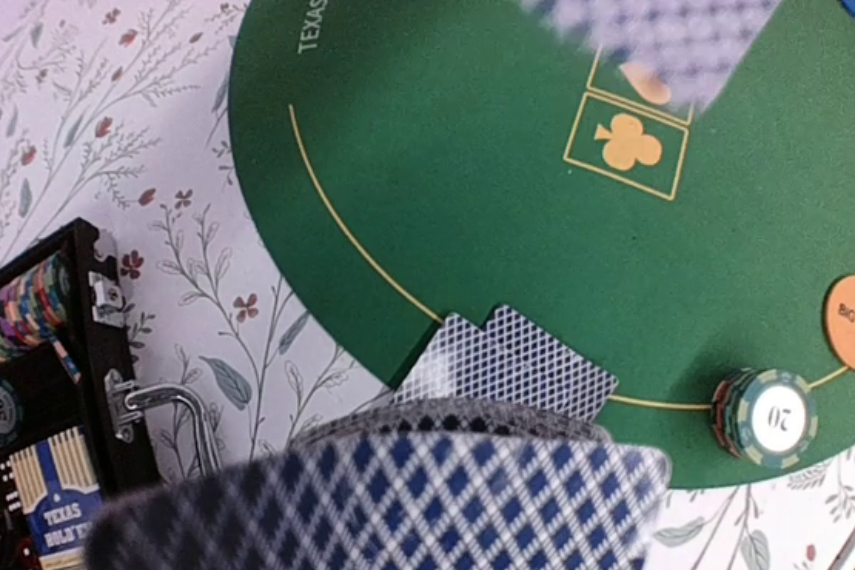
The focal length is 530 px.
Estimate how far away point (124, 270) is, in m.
0.24
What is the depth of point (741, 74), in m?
0.23
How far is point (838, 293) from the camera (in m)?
0.21
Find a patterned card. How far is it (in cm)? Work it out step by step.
Location: (581, 384)
Edges: (485, 329), (602, 407)
Span in the image = √((602 - 485)² + (407 - 329)²) = 141 px
Real span ≈ 5.9 cm
Depth = focal length × real span / span in the image = 530 × 5.9 / 141 = 22.2 cm
